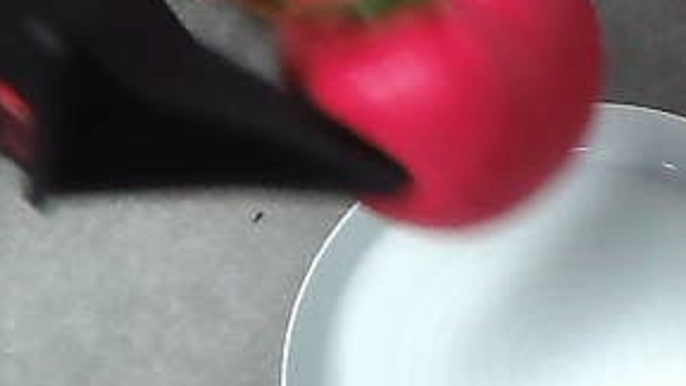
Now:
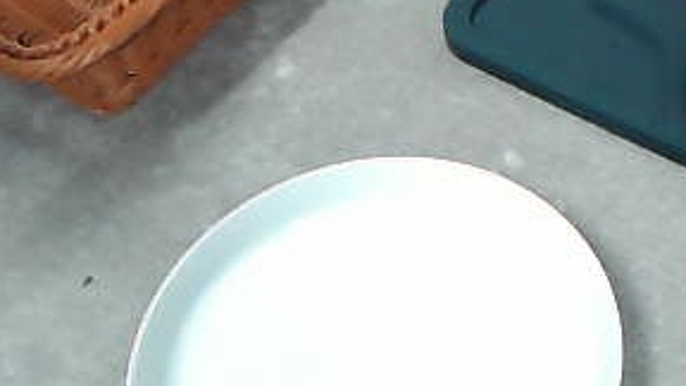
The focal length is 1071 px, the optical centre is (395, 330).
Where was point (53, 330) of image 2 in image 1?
[219, 268]
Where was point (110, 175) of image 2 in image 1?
hidden
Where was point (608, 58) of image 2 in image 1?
out of view
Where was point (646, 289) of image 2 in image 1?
out of view
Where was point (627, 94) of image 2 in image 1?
out of view
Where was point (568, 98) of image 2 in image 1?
out of view
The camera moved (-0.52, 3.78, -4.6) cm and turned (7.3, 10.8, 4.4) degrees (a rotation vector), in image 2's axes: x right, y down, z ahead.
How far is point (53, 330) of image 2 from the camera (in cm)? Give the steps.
In image 1: (219, 268)
Lens distortion: small
Without the rotation = (219, 268) rotated by (-7.3, -10.8, -4.4) degrees = (3, 428)
Disparity in y = 428 - 330 = 98 px
Pixels from centre = 428 - 330 = 98 px
Depth = (focal length * move down - pixels from centre * move ahead) / disparity = (1071 * 3.78 - 98 * (-4.6)) / 98 = (4048.38 - (-450.8)) / 98 = 4499.18 / 98 = 45.9 cm
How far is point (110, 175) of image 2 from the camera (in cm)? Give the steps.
In image 1: hidden, so can't triangulate
Estimated depth ≈ 49.4 cm
